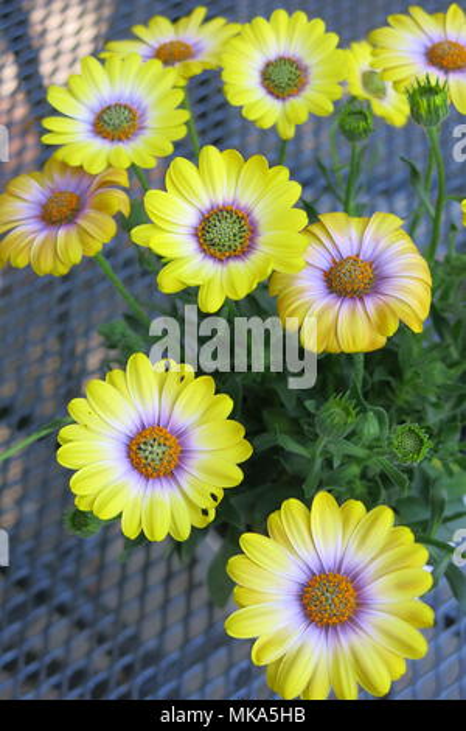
Prompt: What would you say the width of the flower center disc near x=330, y=599 is in cm?
Response: 1.5 cm.

Prompt: To grasp the orange flower center near x=154, y=451, what opening width is needed in cm?
Response: 1.5 cm.

Prompt: Can I get the width of the yellow flower near x=331, y=599?
A) 12.0 cm B) 8.3 cm C) 5.7 cm D) 3.9 cm
Response: C)

